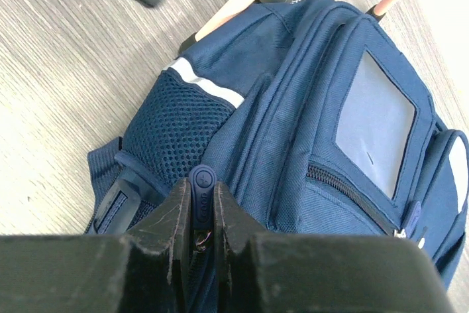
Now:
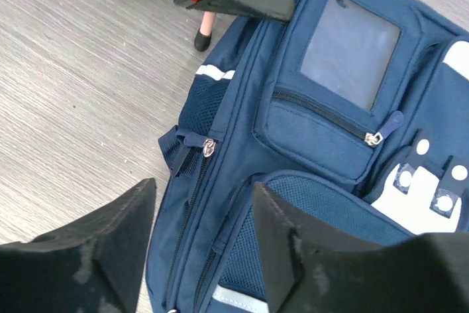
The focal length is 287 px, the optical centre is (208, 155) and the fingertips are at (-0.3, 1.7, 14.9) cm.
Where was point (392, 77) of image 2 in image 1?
[410, 161]
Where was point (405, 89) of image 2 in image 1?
[418, 178]
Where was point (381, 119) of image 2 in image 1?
[402, 211]
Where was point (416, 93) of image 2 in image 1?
[425, 183]
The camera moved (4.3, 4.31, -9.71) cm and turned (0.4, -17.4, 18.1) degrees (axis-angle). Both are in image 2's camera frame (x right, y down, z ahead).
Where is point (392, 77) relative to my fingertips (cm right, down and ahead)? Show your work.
Match in image 1: (410, 161)
Lens distortion: small
Corrected for the turn = (410, 161) rotated by (-0.4, 17.4, -18.1) degrees = (569, 64)
Disparity in x = 569 - 392 = 177 px
Pixels from centre = 569 - 208 = 361 px
Depth = (focal length * move right - pixels from centre * move ahead) / disparity = (287 * 4.3 - 361 * (-9.71)) / 177 = (1234.1 - (-3505.31)) / 177 = 4739.41 / 177 = 26.8 cm
Right of the camera ~ 17.4 cm
Down from the camera ~ -7.4 cm
Offset = (right, down, depth) - fingertips = (17.4, -7.4, 26.8) - (-0.3, 1.7, 14.9) = (17.7, -9.1, 11.9) cm
Would closing now pinch that exact spot? no
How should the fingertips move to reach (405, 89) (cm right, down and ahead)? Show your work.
Match in image 1: (418, 178)
Lens distortion: small
Corrected for the turn = (418, 178) rotated by (-0.4, 17.4, -18.1) degrees = (591, 81)
Disparity in x = 591 - 405 = 186 px
Pixels from centre = 591 - 208 = 383 px
Depth = (focal length * move right - pixels from centre * move ahead) / disparity = (287 * 4.3 - 383 * (-9.71)) / 186 = (1234.1 - (-3718.93)) / 186 = 4953.03 / 186 = 26.6 cm
Right of the camera ~ 18.5 cm
Down from the camera ~ -6.2 cm
Offset = (right, down, depth) - fingertips = (18.5, -6.2, 26.6) - (-0.3, 1.7, 14.9) = (18.8, -7.9, 11.7) cm
Would closing now pinch that exact spot? no
